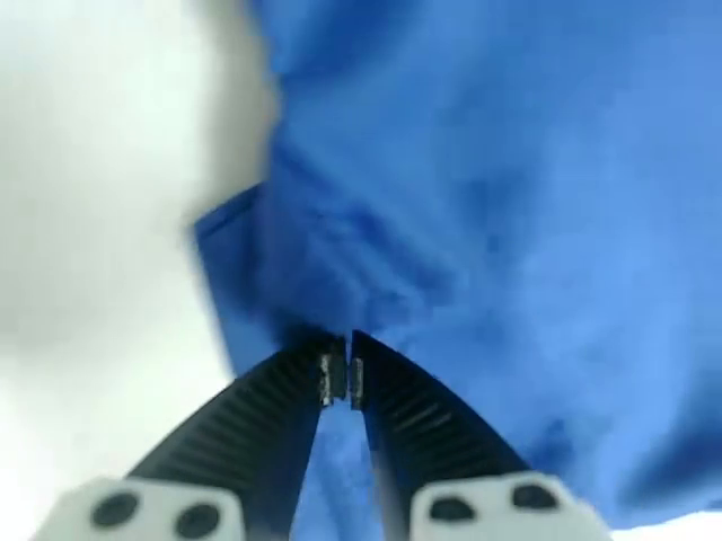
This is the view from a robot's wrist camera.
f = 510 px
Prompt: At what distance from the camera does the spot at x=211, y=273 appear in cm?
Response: about 12.1 centimeters

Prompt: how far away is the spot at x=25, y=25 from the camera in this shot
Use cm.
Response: about 10.2 centimeters

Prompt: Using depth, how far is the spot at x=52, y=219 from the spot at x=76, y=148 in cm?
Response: about 1.8 centimeters

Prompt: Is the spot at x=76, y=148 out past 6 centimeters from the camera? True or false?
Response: true

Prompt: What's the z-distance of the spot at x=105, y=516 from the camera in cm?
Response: about 7.1 centimeters

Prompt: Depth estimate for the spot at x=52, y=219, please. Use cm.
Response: about 11.6 centimeters

